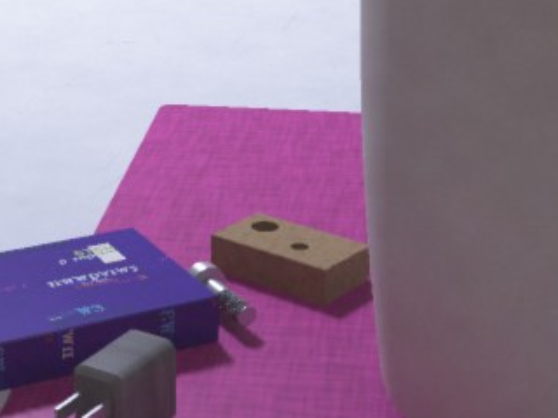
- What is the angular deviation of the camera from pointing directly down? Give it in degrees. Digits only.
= 68
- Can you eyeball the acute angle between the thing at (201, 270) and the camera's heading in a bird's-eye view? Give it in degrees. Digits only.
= 31
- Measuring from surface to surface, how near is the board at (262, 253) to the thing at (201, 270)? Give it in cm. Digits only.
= 2.3
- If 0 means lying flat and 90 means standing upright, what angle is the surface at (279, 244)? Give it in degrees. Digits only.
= 1
